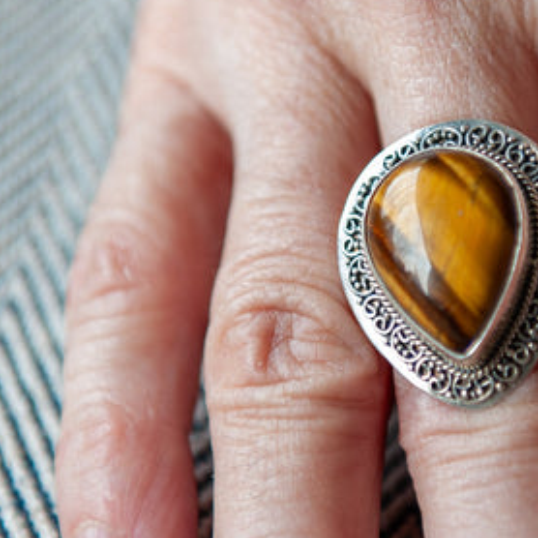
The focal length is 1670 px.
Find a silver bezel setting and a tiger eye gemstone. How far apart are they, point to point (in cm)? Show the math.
Silver bezel setting: at (521, 285), depth ~ 15.8 cm
Tiger eye gemstone: at (446, 242), depth ~ 15.7 cm
Difference in the image plane ~ 0.8 cm
Depth difference = 15.8 - 15.7 = 0.1 cm
Distance = sqrt(difference in the image plane**2 + depth difference**2) = sqrt(0.8**2 + 0.1**2) = 0.8 cm
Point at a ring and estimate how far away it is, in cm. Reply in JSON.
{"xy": [459, 258], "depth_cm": 15.7}
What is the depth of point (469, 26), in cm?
17.2
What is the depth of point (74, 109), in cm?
21.0
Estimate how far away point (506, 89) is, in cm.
16.9
